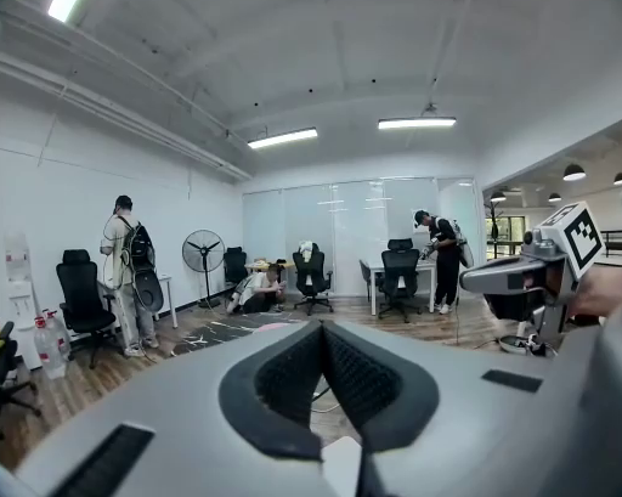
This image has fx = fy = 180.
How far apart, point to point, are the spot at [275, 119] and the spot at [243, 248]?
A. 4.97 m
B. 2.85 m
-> B
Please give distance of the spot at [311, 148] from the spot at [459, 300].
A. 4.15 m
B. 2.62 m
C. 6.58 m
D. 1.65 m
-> A
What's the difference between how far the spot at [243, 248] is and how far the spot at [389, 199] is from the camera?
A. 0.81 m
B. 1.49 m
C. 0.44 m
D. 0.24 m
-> A
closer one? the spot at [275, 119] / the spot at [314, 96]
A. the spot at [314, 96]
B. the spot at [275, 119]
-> A
